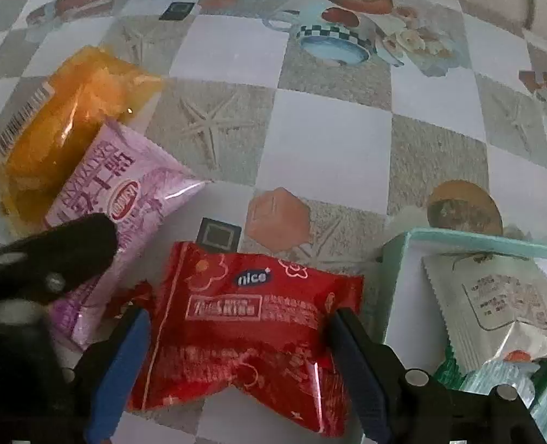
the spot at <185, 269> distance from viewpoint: 127 mm
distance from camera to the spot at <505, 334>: 101 mm
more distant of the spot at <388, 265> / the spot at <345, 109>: the spot at <345, 109>
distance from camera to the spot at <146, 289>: 145 mm
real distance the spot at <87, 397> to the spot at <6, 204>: 137 mm
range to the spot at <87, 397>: 59 mm
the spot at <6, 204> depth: 136 mm
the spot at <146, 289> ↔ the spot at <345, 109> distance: 140 mm
